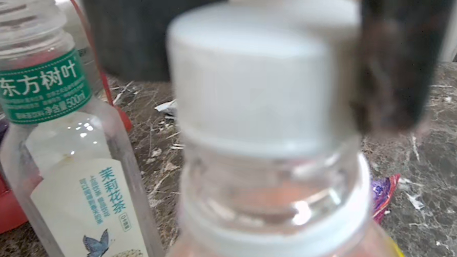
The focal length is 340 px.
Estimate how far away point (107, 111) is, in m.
0.20
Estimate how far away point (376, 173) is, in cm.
35.6
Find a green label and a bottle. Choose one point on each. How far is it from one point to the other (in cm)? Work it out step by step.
Green label: at (41, 92), depth ~ 16.5 cm
Bottle: at (65, 152), depth ~ 17.6 cm
Gap in the image plane ~ 2.8 cm
Depth gap = 17.6 - 16.5 = 1.1 cm
Straight-line distance = sqrt(gap in the image plane**2 + depth gap**2) = sqrt(2.8**2 + 1.1**2) = 3.0 cm
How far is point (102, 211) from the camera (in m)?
0.20
